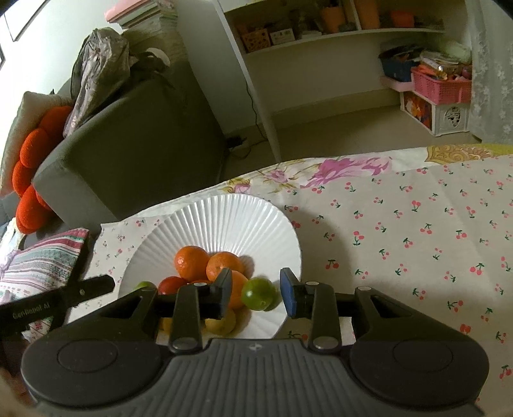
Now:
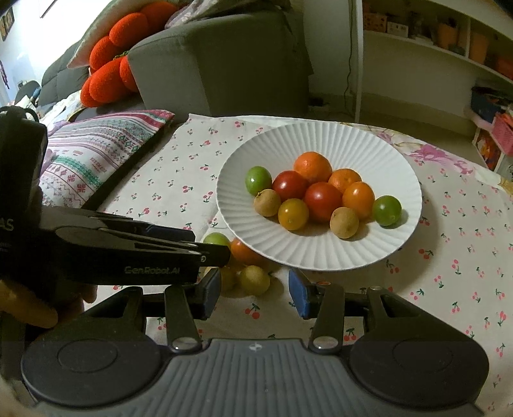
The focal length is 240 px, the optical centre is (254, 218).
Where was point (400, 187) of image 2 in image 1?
[281, 249]
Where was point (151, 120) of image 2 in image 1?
[72, 242]
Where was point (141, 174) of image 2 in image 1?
hidden
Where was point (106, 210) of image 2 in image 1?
hidden
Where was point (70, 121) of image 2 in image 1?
[19, 249]
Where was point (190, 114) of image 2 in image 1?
[101, 225]
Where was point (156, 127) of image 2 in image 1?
[78, 249]
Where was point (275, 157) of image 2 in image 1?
[163, 258]
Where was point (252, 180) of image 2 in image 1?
hidden
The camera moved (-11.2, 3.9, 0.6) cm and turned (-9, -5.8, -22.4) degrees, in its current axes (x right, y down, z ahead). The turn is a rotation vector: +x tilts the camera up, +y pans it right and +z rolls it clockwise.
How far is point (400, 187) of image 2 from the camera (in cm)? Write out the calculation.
In image 1: (281, 249)
Lens distortion: too large to triangulate
Depth by eye ≈ 21.5 cm
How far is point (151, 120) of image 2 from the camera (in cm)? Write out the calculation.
In image 1: (72, 242)
Lens distortion: too large to triangulate
Depth by eye ≈ 40.1 cm
